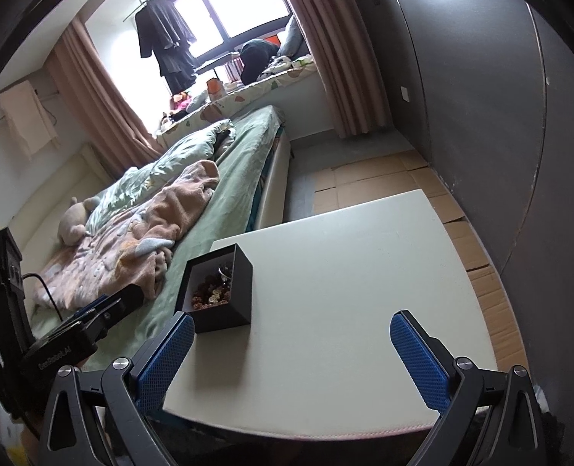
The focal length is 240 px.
Query: Which sits in front relative to the camera, the point at <144, 185> or the jewelry @ <212, 291>?
[A] the point at <144, 185> [B] the jewelry @ <212, 291>
Result: [B] the jewelry @ <212, 291>
Query: Which sits in front relative to the camera, the point at <259, 61> or the point at <294, 272>?
[A] the point at <294, 272> [B] the point at <259, 61>
Result: [A] the point at <294, 272>
Query: Which sits in front relative to the camera, the point at <263, 80> or the point at <283, 310>?
[A] the point at <263, 80> [B] the point at <283, 310>
Result: [B] the point at <283, 310>
